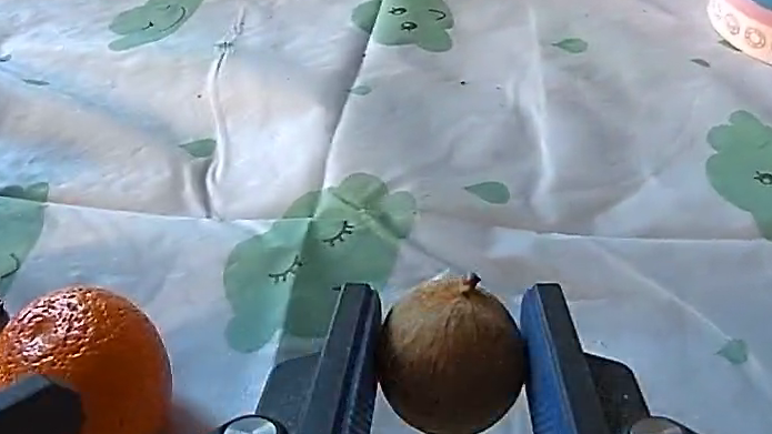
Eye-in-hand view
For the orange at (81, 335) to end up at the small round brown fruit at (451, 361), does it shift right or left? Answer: right
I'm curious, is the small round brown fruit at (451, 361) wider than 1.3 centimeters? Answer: yes
